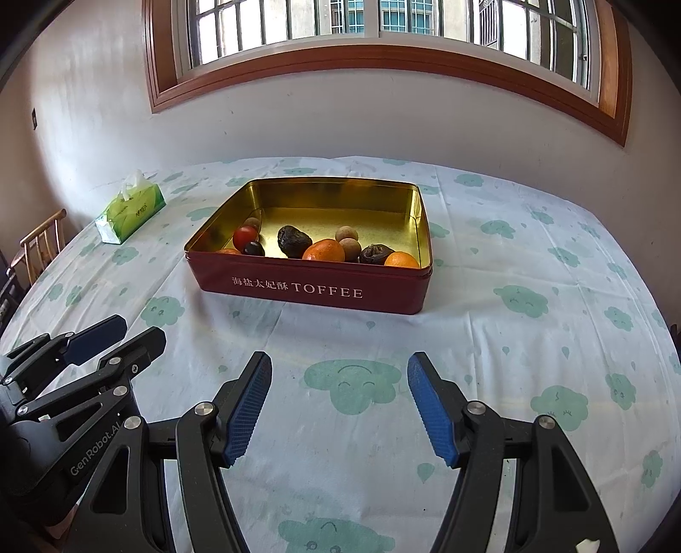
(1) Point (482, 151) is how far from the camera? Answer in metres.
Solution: Approx. 0.530 metres.
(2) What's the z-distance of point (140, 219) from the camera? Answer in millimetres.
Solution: Approx. 373 millimetres.
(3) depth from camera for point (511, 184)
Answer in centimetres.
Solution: Approx. 44.5 centimetres.
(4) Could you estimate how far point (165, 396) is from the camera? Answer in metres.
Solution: Approx. 0.169 metres.
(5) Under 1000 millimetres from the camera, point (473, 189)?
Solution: Yes.
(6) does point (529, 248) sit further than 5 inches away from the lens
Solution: Yes.
